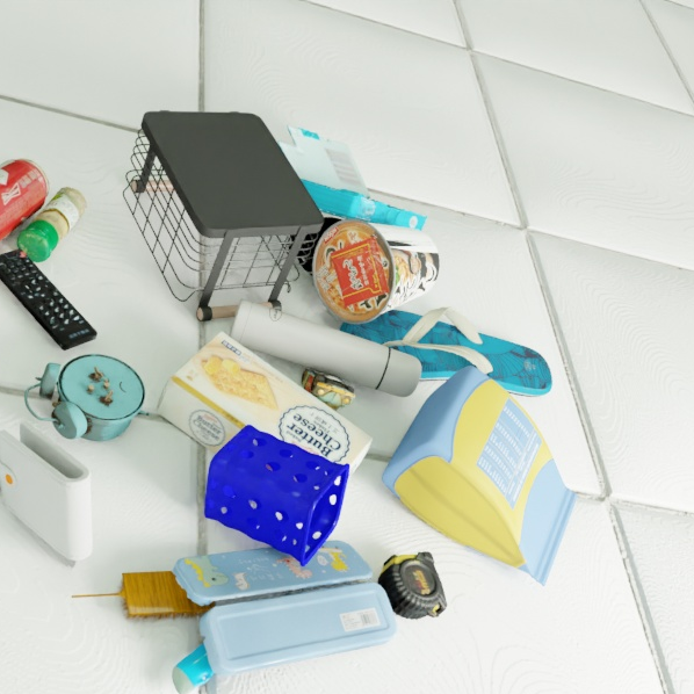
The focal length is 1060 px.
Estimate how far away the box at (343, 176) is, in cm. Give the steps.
Edge pixels: (290, 126), (406, 227)
Actual size across the view ≈ 19.8 cm
Size in pixels = √((406 − 290)² + (227 − 126)²) = 154 px
Depth = focal length × actual size ÷ size in pixels = 1060 × 19.8 ÷ 154 = 136.3 cm
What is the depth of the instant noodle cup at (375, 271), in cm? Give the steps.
Edge pixels: (311, 271), (439, 271)
Actual size across the view ≈ 15.6 cm
Size in pixels = 439 − 311 = 128 px
Depth = focal length × actual size ÷ size in pixels = 1060 × 15.6 ÷ 128 = 129.2 cm
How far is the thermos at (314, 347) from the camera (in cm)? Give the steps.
Edge pixels: (234, 318), (418, 381)
Actual size across the view ≈ 22.5 cm
Size in pixels = √((418 − 234)² + (381 − 318)²) = 194 px
Depth = focal length × actual size ÷ size in pixels = 1060 × 22.5 ÷ 194 = 122.9 cm
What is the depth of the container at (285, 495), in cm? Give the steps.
Edge pixels: (208, 468), (339, 519)
Actual size across the view ≈ 13.6 cm
Size in pixels = √((339 − 208)² + (519 − 468)²) = 141 px
Depth = focal length × actual size ÷ size in pixels = 1060 × 13.6 ÷ 141 = 102.2 cm
